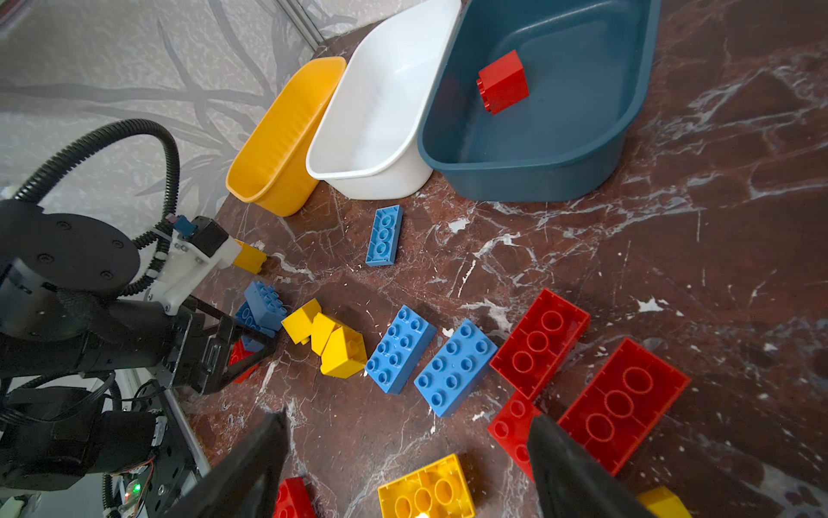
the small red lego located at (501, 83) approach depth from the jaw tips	26.7 centimeters.
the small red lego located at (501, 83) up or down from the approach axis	Up.
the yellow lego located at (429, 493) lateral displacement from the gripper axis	Right 1.9 centimeters.
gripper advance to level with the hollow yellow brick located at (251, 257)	31.9 centimeters.
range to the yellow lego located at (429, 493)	19.2 centimeters.
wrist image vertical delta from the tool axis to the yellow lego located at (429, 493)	Down 12.6 centimeters.
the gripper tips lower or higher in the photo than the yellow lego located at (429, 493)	Higher.
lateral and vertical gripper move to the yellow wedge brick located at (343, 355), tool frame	Left 5.1 centimeters; down 9.9 centimeters.
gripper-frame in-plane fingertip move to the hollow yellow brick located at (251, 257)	Left 21.4 centimeters; down 9.8 centimeters.
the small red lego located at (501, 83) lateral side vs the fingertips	Right.
